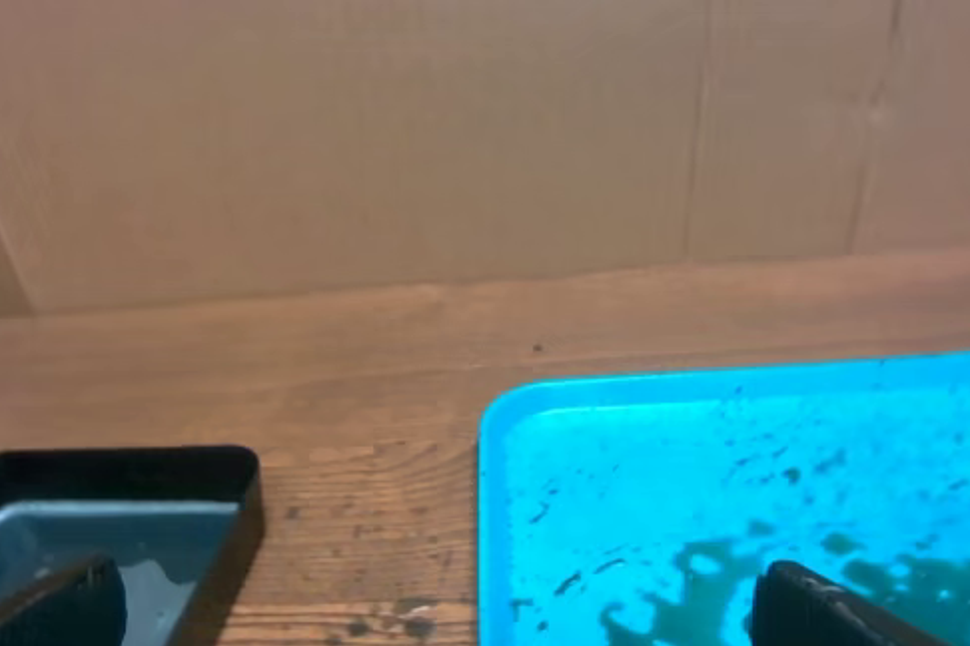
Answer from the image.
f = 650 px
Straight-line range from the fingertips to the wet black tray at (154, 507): 13 inches.
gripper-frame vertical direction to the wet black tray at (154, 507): Down.
